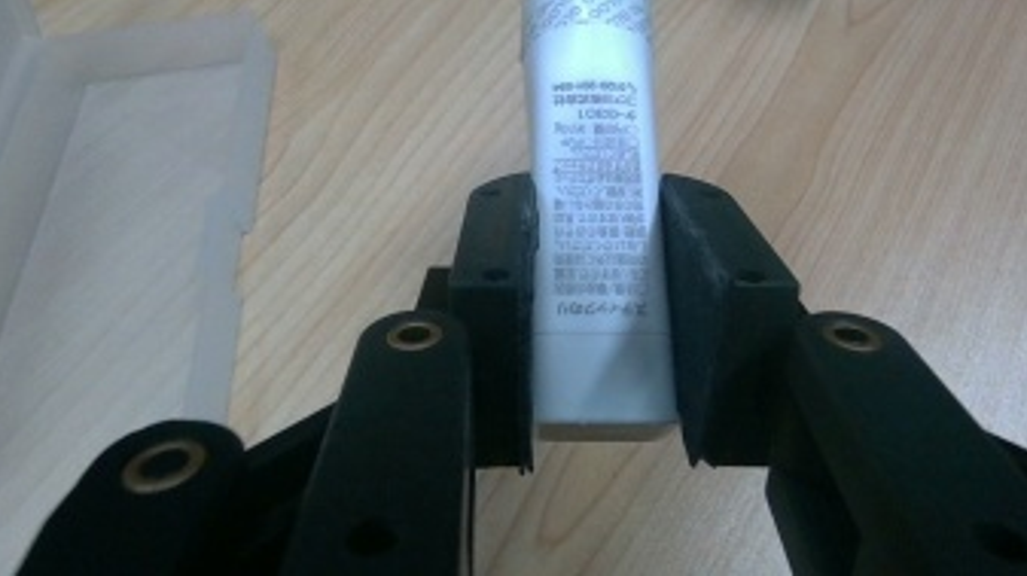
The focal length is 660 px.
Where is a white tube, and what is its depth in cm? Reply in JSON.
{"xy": [589, 132], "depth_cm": 10.5}
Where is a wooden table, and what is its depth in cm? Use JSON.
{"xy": [955, 132], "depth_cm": 19.3}
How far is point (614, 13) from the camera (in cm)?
11.7
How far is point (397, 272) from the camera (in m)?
0.182
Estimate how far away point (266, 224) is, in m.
0.193
